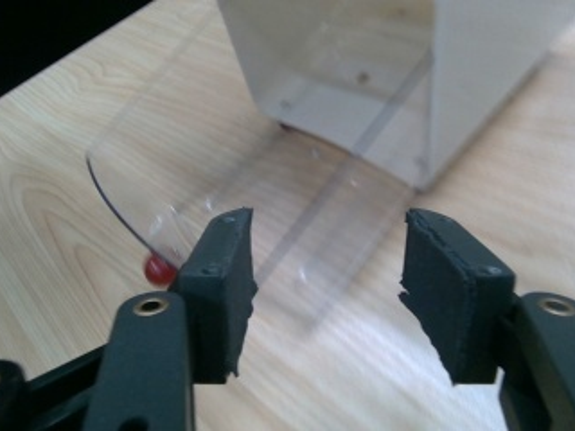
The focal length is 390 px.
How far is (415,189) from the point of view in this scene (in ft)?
0.66

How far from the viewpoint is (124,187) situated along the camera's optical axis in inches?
10.30

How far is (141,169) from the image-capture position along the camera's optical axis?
0.27m

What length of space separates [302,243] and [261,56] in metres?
0.13

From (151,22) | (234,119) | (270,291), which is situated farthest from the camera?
(151,22)

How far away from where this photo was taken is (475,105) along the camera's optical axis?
0.19 m

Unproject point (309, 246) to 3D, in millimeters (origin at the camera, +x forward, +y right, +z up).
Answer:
(196, 11, -16)

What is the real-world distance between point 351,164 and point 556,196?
0.10 metres

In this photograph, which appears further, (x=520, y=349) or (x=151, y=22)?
(x=151, y=22)

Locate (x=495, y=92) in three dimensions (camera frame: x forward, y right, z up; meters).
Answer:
(0.200, 0.108, 0.064)

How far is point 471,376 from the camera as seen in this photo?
0.07 meters

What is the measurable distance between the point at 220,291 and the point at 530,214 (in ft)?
0.54

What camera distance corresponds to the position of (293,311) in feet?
0.58

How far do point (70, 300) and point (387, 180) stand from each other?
18.3cm

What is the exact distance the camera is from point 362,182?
0.699 ft

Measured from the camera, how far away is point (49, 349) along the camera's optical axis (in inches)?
7.77

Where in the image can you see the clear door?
[214,169]

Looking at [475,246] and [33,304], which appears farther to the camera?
[33,304]
